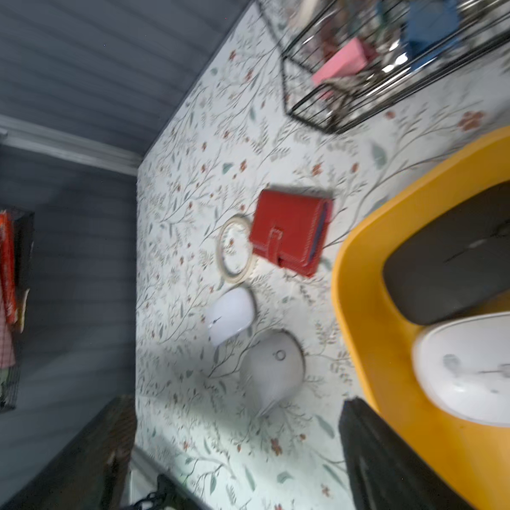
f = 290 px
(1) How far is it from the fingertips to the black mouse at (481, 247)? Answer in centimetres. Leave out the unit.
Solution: 17.8
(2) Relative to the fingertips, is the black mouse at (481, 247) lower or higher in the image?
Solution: higher
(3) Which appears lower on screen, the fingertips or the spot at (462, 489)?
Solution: the spot at (462, 489)
